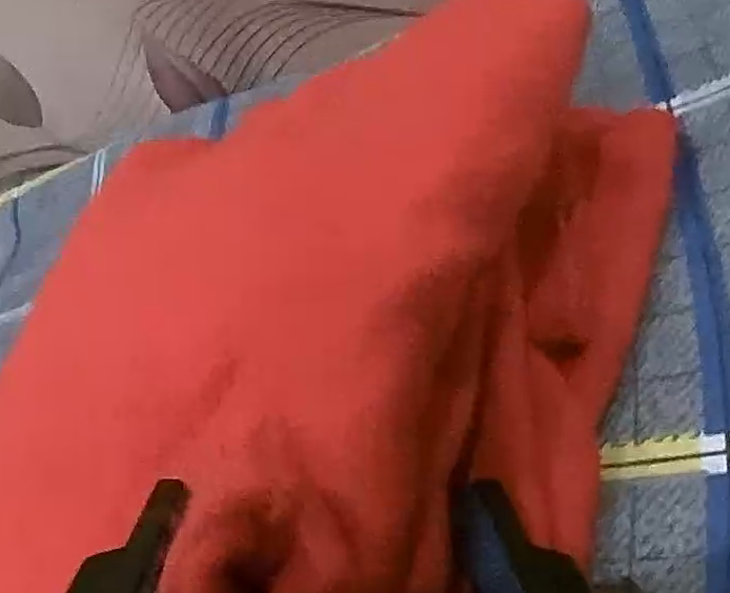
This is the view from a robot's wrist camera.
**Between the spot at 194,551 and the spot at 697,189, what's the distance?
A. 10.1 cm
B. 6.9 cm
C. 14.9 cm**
C

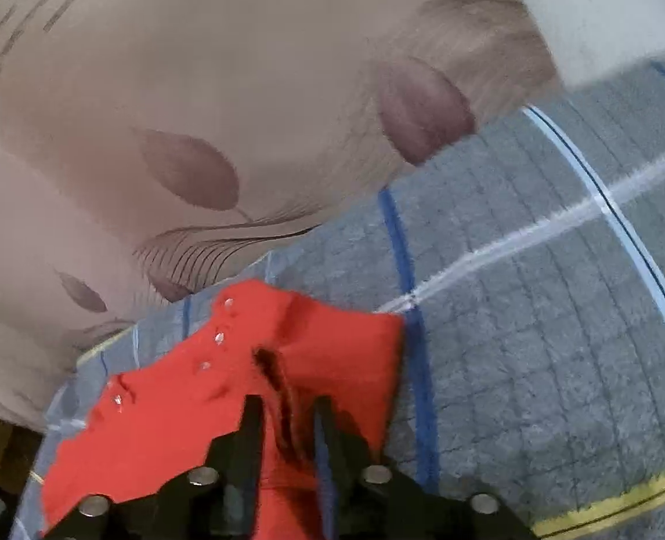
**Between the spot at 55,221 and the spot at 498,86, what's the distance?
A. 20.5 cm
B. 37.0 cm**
B

